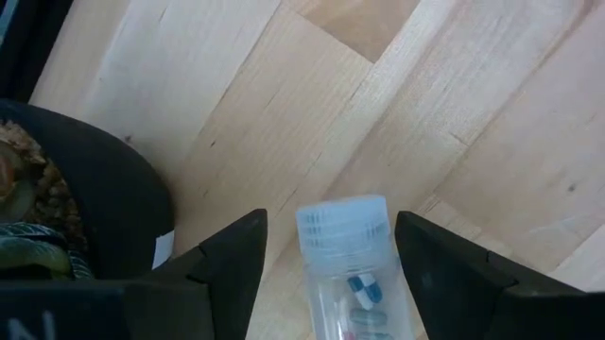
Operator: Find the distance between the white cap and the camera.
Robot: 10.8 centimeters
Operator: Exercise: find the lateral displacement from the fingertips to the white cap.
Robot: 0.3 centimeters to the right
